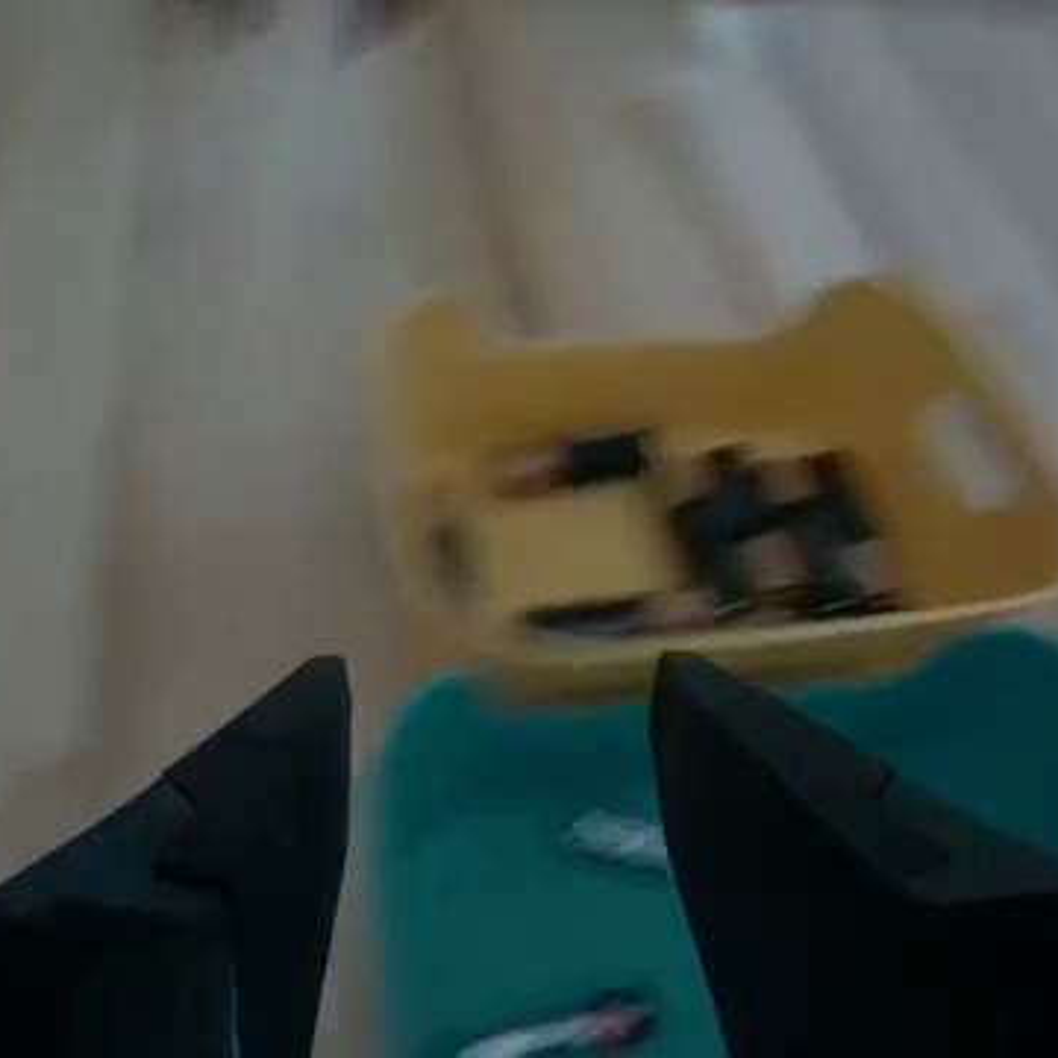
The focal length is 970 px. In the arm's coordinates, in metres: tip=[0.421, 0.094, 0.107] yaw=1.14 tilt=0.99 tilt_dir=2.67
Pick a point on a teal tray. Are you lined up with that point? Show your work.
Teal tray: pixel (524, 930)
Going straight down, the gripper lands at: (410, 947)
Error right in the image ≈ 0.024 m
Error up in the image ≈ 0.005 m
Image right, in the arm's axes = (cos(yaw), sin(yaw)) = (cos(1.14), sin(1.14)) = (0.418, 0.909)
Image up, in the arm's axes = (-sin(yaw), cos(yaw)) = (-0.909, 0.418)
Move = error right * image right + error up * image up = 0.024 * (0.418, 0.909) + 0.005 * (-0.909, 0.418) = (0.005, 0.024) m
New position = tip + move = (0.421, 0.094) + (0.005, 0.024) = (0.426, 0.118) m
Distance to move = sqrt(0.005^2 + 0.024^2) = 0.025 m
Lined up (within 0.02 m)? 0.025 >= 0.02, so no
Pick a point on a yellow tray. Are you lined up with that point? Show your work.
Yellow tray: pixel (859, 383)
Going straight down, the gripper lands at: (410, 947)
Error right in the image ≈ 0.123 m
Error up in the image ≈ 0.144 m
Image right, in the arm's axes = (cos(yaw), sin(yaw)) = (cos(1.14), sin(1.14)) = (0.418, 0.909)
Image up, in the arm's axes = (-sin(yaw), cos(yaw)) = (-0.909, 0.418)
Move = error right * image right + error up * image up = 0.123 * (0.418, 0.909) + 0.144 * (-0.909, 0.418) = (-0.079, 0.172) m
New position = tip + move = (0.421, 0.094) + (-0.079, 0.172) = (0.342, 0.266) m
Distance to move = sqrt((-0.079)^2 + 0.172^2) = 0.189 m
Lined up (within 0.02 m)? 0.189 >= 0.02, so no
